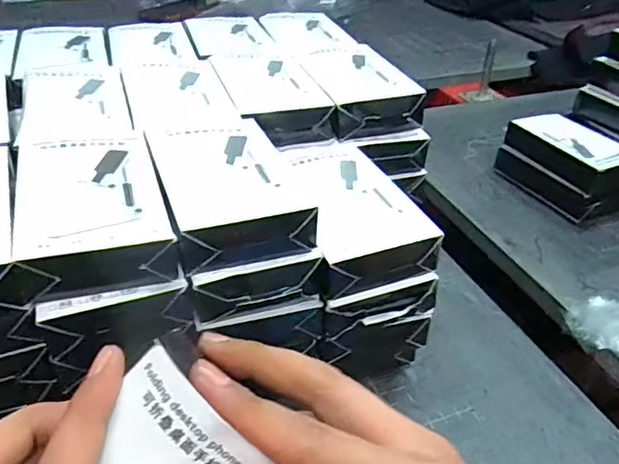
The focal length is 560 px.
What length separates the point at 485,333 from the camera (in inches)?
16.09

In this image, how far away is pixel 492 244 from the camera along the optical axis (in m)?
0.504

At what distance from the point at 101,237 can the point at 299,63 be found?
0.253 metres

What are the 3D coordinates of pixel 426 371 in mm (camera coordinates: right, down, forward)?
(78, 94, 377)

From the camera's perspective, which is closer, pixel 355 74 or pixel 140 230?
pixel 140 230

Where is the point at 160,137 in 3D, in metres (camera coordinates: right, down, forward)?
(-0.090, -0.057, 0.338)

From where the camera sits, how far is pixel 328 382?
0.209m

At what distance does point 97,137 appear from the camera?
0.335 meters

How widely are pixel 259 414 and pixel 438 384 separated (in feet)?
0.698

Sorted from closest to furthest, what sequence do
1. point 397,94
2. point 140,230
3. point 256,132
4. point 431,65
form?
point 140,230
point 256,132
point 397,94
point 431,65

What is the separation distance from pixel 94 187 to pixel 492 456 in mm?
270

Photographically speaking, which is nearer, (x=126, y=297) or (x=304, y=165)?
(x=126, y=297)

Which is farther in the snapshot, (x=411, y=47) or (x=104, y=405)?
(x=411, y=47)

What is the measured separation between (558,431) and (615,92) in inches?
14.77

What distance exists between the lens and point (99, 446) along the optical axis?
18.7 centimetres

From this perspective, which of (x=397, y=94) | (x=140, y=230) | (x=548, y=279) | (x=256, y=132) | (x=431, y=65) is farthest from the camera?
(x=431, y=65)

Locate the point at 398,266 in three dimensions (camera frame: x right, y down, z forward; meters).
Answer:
(0.050, 0.020, 0.314)

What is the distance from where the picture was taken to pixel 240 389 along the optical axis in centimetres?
19.3

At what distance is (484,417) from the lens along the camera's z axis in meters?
0.349

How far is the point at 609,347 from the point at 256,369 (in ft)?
0.955

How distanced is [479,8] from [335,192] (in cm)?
107.7

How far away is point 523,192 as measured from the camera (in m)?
0.570

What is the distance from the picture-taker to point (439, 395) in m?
0.363
